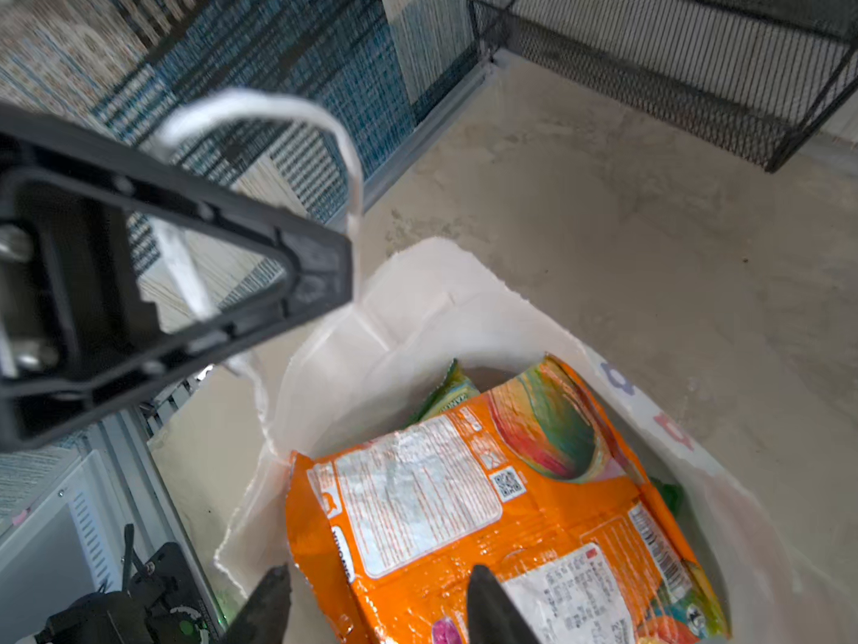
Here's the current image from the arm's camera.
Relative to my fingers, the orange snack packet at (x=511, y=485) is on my right.
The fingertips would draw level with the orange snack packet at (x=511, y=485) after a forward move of 0.079 m.
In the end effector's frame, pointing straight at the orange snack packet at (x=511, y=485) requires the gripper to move down.
